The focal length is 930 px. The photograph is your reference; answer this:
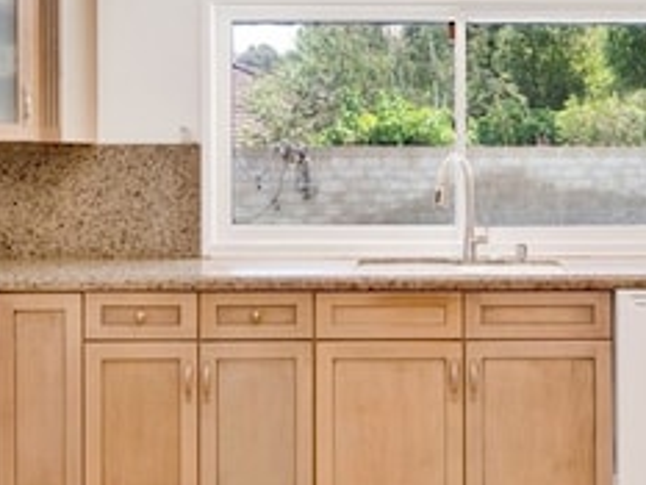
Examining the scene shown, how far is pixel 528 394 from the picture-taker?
9.95 feet

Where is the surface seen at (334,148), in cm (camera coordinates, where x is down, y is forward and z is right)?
(-38, 371, 5)

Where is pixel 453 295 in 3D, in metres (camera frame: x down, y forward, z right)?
(0.17, 3.03, 0.43)

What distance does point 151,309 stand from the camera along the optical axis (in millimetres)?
3124

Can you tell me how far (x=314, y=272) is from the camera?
3.14 meters

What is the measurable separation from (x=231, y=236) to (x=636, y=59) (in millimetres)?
1751

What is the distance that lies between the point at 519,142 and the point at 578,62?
397mm

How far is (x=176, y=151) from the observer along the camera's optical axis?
3.68 m

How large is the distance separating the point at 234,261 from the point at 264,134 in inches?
21.3

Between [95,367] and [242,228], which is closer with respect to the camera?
[95,367]

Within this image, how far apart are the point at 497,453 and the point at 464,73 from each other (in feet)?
4.84

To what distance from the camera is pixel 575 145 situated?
3.63 metres

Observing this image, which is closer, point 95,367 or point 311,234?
point 95,367

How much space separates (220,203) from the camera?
12.2 feet

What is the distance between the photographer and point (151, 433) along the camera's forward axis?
10.3ft

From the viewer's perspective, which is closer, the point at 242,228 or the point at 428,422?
the point at 428,422

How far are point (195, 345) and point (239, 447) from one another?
0.36m

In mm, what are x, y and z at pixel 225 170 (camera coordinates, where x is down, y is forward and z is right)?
(-290, 3729, -374)

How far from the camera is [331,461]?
3097 millimetres

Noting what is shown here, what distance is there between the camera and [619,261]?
3401 mm

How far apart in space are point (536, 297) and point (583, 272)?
21cm
